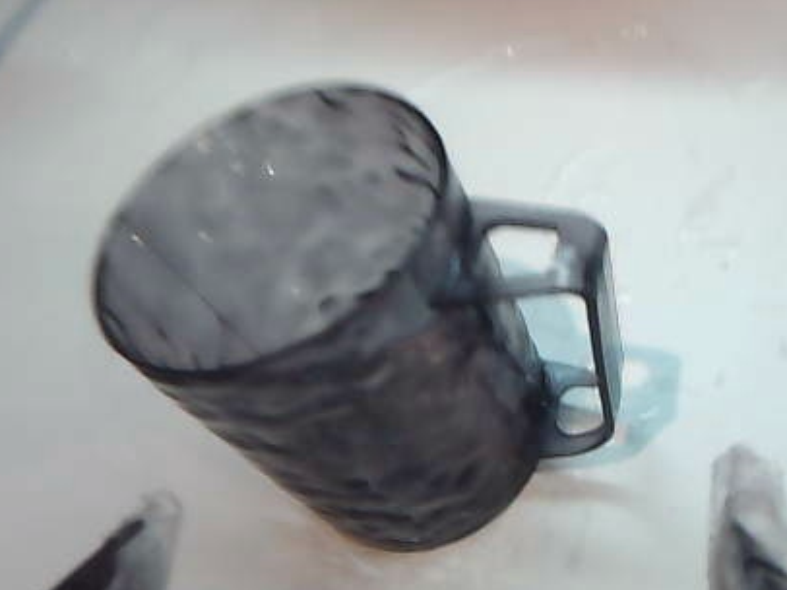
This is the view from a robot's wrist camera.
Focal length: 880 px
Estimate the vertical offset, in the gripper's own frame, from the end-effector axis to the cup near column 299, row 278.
5.3 cm down
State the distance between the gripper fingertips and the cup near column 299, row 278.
13.6 cm
